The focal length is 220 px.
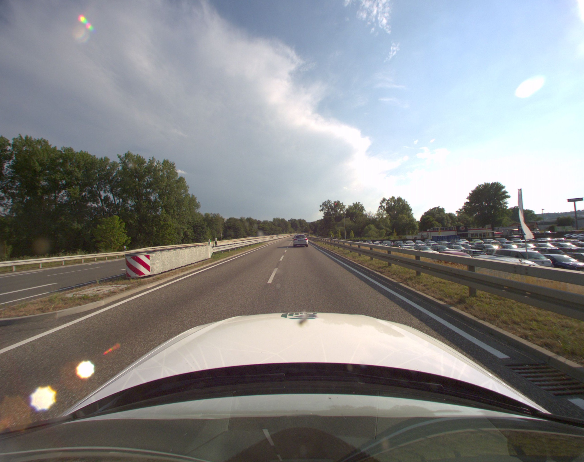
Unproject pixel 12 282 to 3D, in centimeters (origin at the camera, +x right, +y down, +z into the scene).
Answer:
(-1288, 238, 991)

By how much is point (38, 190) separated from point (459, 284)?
107134 mm

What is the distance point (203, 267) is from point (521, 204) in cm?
2377

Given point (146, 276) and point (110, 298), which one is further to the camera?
point (146, 276)

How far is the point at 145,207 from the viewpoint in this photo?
7558 centimetres

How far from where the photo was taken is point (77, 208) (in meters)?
73.2

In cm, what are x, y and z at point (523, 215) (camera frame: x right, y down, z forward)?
(1853, -113, 1780)

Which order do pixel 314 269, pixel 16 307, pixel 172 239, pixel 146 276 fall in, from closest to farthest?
pixel 16 307, pixel 146 276, pixel 314 269, pixel 172 239

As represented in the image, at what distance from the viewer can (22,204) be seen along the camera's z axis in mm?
68545

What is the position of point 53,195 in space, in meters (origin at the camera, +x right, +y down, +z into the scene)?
(-74.31, -10.37, 66.96)

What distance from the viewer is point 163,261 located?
8442 millimetres

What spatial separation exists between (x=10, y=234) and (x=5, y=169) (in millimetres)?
20639

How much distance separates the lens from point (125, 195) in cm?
7553

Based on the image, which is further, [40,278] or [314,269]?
[40,278]

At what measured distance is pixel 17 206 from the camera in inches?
2451

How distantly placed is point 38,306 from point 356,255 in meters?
13.1

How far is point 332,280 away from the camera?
7.21 meters

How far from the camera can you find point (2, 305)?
535cm

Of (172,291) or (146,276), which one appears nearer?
(172,291)

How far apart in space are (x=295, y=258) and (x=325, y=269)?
210 inches

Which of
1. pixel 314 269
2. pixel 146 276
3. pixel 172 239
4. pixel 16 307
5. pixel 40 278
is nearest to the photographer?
pixel 16 307

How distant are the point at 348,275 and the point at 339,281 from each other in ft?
3.79

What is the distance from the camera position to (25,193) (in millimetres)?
66019
